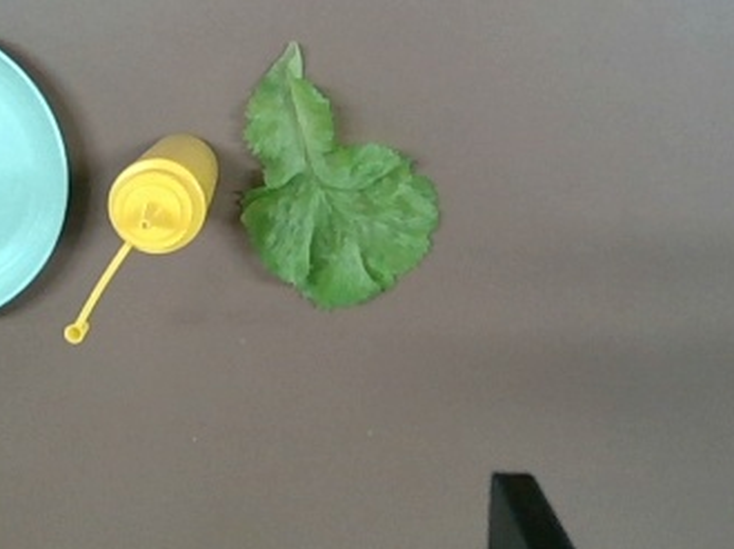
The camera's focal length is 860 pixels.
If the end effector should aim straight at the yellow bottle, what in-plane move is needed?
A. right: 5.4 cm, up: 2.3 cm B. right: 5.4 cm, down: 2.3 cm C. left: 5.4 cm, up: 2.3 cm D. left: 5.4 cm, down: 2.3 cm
C
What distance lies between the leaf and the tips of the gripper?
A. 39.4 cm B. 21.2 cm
A
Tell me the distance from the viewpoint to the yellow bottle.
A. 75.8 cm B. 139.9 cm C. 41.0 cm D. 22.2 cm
C
